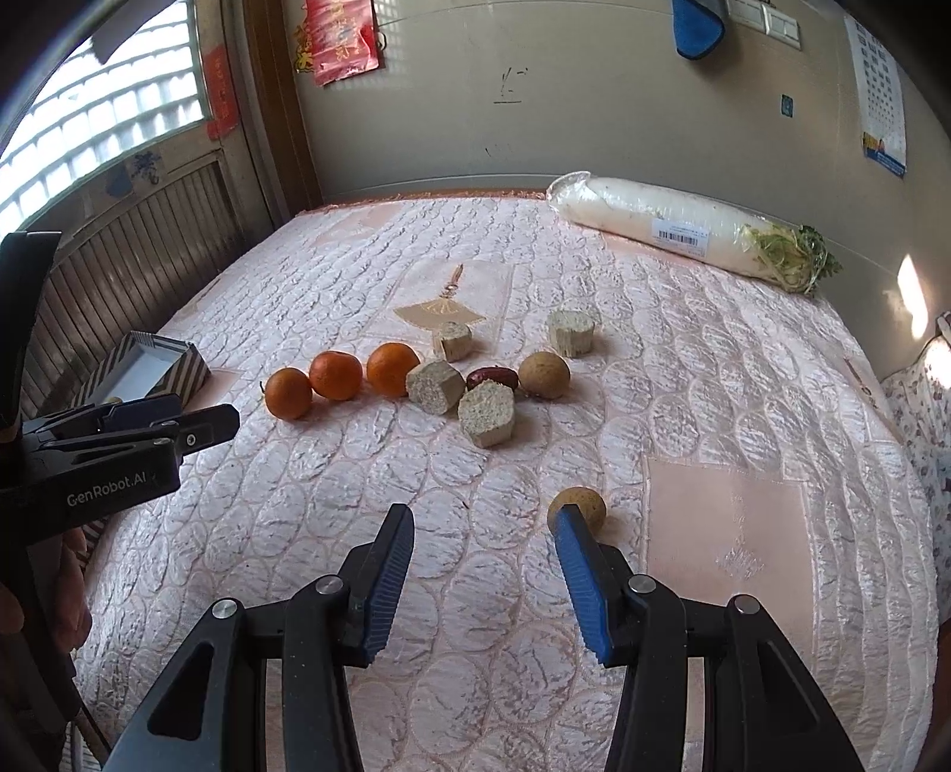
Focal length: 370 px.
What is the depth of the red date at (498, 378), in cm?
20.6
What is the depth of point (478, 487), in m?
0.18
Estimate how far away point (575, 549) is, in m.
0.10
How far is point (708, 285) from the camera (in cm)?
28.2
